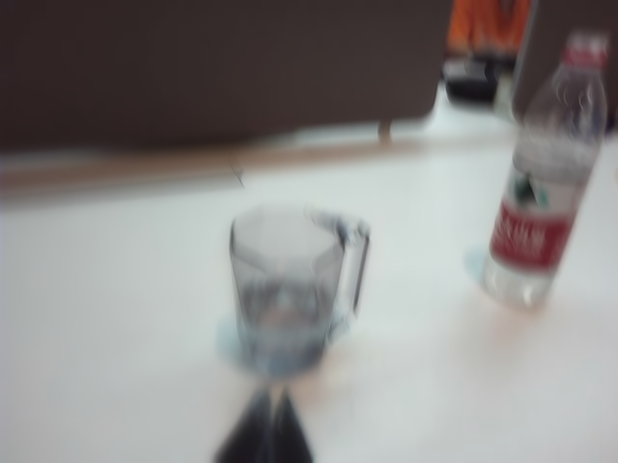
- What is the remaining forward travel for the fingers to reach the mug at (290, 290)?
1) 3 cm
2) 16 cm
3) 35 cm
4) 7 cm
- 2
